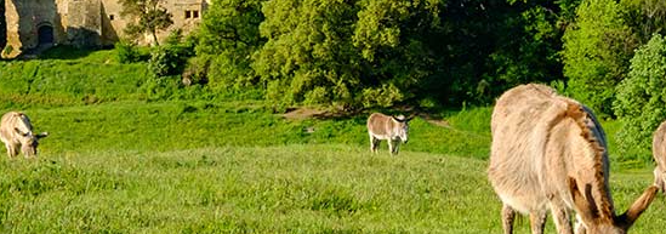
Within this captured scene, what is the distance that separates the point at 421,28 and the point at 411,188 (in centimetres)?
4659

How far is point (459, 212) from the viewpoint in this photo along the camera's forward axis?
18.3 metres

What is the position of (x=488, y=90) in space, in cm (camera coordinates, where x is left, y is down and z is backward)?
(-960, -164, -6710)

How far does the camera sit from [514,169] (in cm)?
1240

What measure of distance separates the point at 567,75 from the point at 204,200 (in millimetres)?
48190

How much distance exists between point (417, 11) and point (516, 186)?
53.7 meters

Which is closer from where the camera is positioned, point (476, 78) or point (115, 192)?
point (115, 192)

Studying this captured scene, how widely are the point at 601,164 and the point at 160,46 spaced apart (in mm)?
71580

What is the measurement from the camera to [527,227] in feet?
56.2

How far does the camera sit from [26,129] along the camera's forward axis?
1292 inches

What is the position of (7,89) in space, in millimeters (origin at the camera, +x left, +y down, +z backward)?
(22401, -1989, -78732)

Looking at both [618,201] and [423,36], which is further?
[423,36]

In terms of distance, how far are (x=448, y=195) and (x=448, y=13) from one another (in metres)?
51.3

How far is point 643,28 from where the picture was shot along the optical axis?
63622mm

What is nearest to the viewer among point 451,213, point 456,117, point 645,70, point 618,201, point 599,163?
point 599,163

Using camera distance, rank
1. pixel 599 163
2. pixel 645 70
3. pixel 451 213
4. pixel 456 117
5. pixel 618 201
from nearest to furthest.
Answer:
pixel 599 163, pixel 451 213, pixel 618 201, pixel 645 70, pixel 456 117

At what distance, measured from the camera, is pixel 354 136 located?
202 ft

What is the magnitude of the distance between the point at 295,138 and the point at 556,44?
1870cm

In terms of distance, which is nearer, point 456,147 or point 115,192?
point 115,192

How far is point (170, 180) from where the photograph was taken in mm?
20773

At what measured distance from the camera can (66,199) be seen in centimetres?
1790

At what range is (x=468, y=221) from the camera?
1752 cm

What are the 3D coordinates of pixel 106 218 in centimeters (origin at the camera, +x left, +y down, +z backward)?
(313, 141, -1574)
